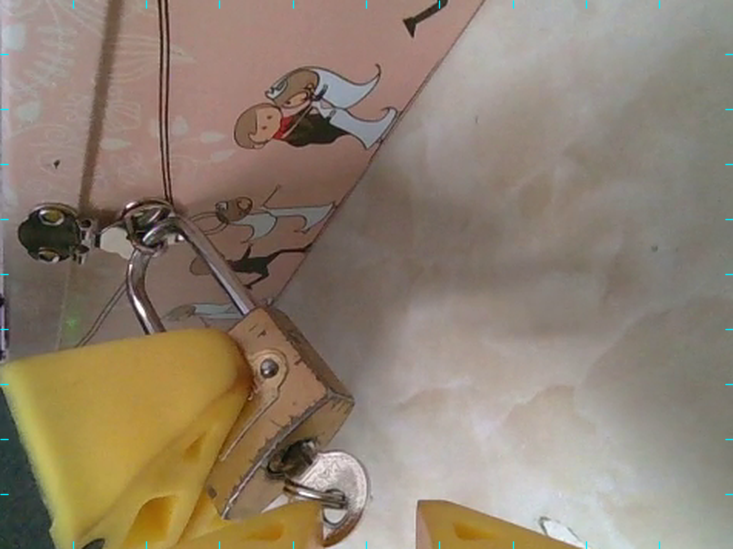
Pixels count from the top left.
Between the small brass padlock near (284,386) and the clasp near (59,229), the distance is 7 cm.
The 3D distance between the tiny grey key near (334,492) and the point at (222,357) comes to 3 cm.
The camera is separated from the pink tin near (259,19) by 11 cm.
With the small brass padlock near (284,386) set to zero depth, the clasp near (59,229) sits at 4 cm.
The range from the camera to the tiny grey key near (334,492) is 10 cm.
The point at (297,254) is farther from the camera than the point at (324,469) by 9 cm.
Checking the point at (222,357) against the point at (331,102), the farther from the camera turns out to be the point at (331,102).
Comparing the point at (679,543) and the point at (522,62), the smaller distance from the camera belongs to the point at (679,543).
